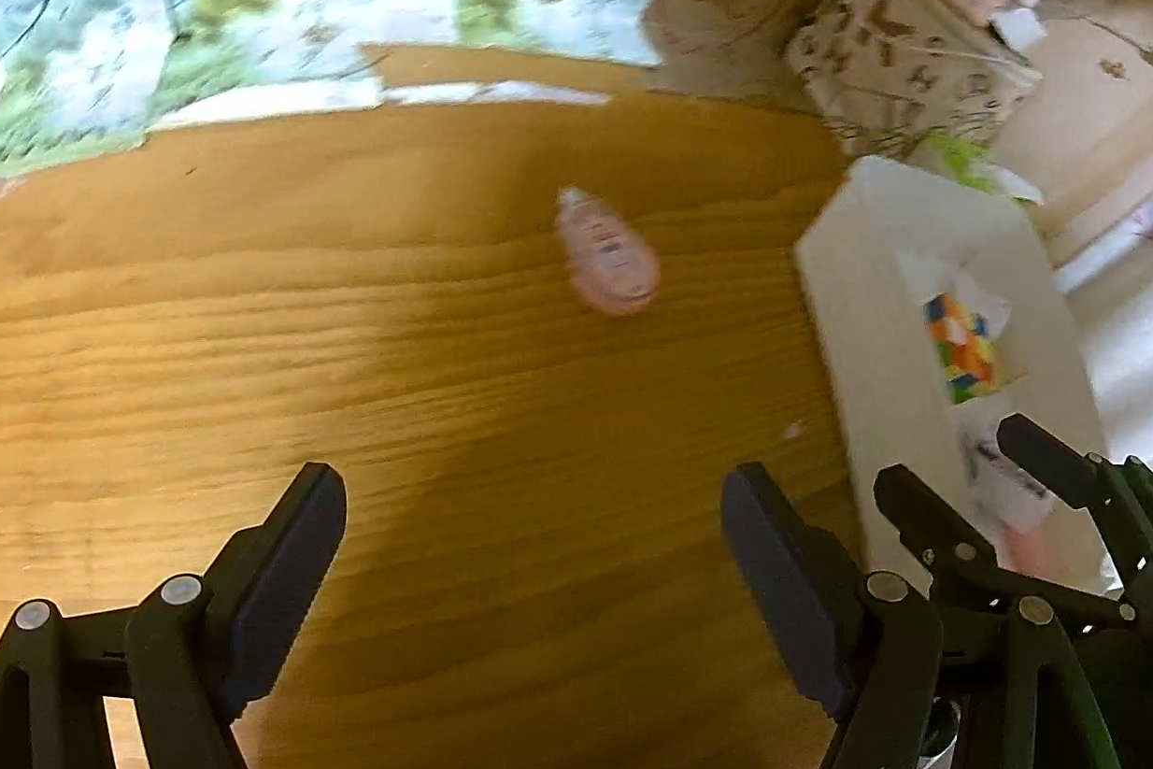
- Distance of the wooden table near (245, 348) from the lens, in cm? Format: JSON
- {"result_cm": 24.7}
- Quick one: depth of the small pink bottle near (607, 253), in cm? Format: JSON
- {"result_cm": 29.6}
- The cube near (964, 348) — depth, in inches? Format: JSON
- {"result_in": 11.4}
